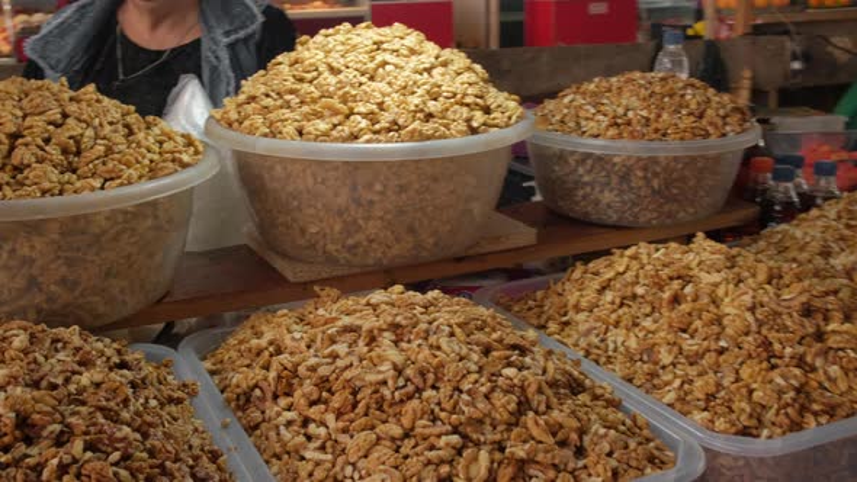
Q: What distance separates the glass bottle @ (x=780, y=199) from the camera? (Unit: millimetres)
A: approximately 2397mm
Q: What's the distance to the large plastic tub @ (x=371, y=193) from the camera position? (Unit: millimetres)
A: approximately 1883mm
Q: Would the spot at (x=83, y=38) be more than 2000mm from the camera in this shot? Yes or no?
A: yes
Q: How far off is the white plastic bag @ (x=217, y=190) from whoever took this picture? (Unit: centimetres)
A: approximately 211.8cm
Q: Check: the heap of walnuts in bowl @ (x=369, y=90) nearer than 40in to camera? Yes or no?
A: no
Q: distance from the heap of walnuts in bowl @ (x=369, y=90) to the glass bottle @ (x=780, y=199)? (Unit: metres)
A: approximately 0.857m
